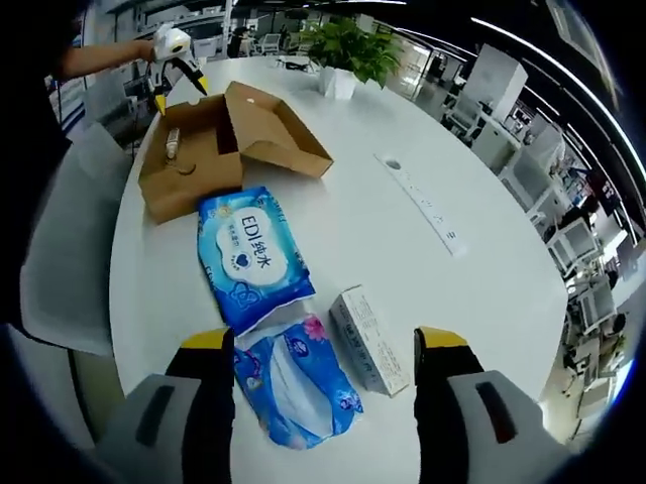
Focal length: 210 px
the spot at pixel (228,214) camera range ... 26.3 centimetres
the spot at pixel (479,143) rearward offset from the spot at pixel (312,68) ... 118.7 centimetres
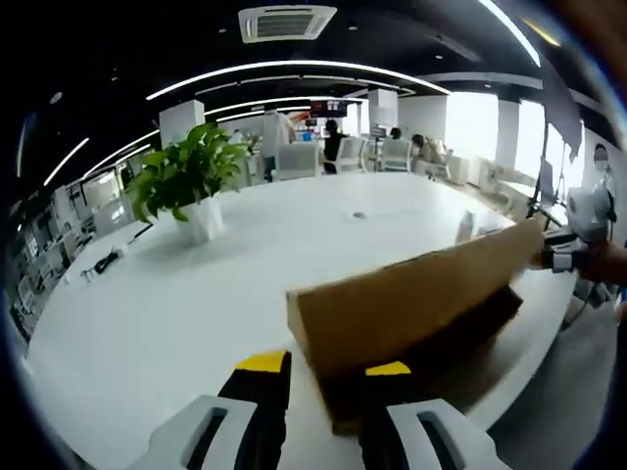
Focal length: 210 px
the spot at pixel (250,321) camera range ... 30.8 centimetres
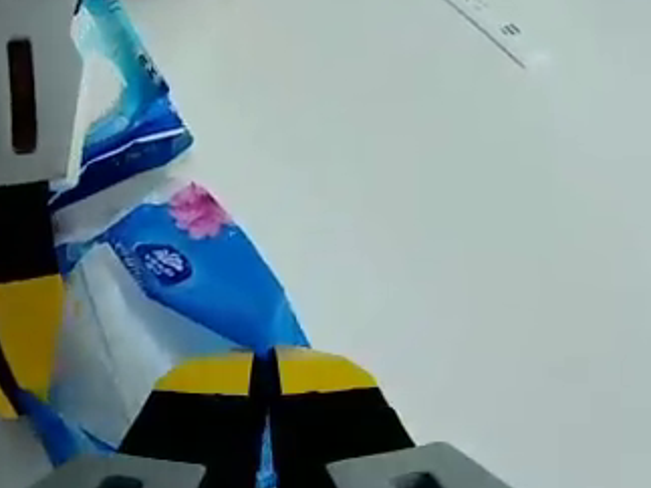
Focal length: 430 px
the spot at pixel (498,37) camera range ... 31.4 centimetres
